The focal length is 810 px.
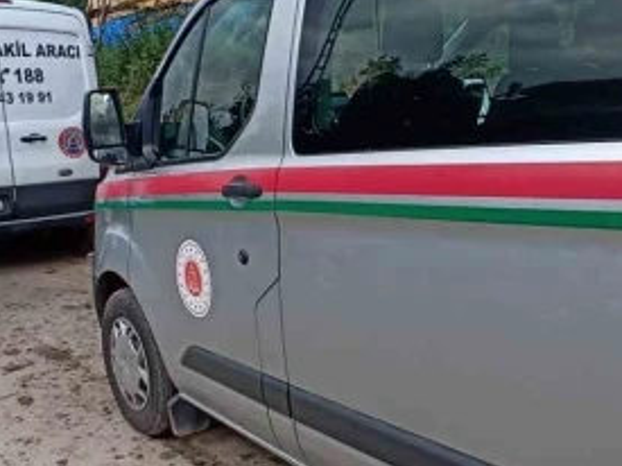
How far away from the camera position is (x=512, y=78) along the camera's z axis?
1834mm

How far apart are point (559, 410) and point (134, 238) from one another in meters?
2.20

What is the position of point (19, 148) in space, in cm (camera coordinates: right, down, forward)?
(-259, -76, 718)

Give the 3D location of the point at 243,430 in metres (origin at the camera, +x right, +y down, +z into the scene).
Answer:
(-0.25, 0.72, 2.99)

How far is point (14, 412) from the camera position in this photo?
420 centimetres

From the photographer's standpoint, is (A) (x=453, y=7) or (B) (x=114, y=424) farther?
(B) (x=114, y=424)

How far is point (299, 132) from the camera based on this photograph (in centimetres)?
245

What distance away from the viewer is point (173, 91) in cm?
329

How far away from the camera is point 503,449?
6.05ft

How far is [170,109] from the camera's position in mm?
3254

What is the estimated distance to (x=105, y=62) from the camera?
43.5 ft

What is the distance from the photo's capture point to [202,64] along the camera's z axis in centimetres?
309

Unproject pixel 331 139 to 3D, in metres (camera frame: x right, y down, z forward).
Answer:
(0.06, -0.27, 2.33)

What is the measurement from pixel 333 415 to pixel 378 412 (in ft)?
0.70

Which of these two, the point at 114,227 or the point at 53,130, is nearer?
the point at 114,227

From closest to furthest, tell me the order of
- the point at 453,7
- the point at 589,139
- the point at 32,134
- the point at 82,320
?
the point at 589,139
the point at 453,7
the point at 82,320
the point at 32,134

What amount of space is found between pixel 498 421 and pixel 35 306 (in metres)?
5.17

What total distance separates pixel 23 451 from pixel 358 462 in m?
2.03

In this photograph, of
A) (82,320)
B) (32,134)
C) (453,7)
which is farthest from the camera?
(32,134)

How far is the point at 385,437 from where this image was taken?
2.19m

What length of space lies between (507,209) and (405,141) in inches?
17.1

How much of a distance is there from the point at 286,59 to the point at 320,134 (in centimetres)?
32

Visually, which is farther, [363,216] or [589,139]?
[363,216]
